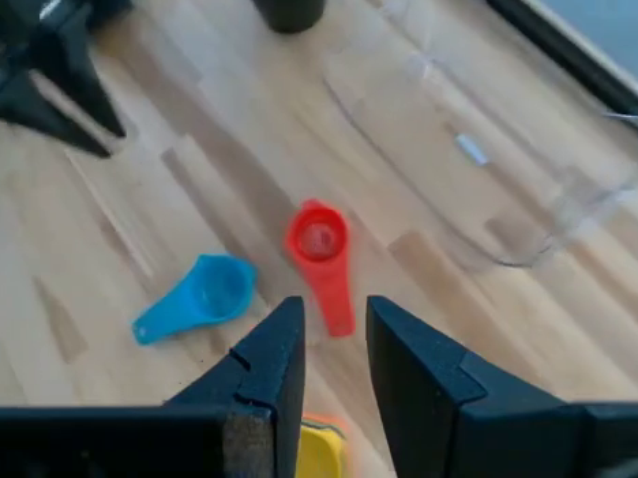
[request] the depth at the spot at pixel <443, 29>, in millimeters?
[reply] Maybe 515 mm.
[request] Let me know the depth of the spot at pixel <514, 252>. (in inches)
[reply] 17.8 in, roughly.
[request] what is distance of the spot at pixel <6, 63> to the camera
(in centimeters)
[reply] Depth: 22.1 cm.
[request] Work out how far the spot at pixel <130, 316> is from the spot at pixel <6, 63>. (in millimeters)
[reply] I'd say 308 mm.
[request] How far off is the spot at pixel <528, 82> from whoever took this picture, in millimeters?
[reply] It's roughly 491 mm from the lens.
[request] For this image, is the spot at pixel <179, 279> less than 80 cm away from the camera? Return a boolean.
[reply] true
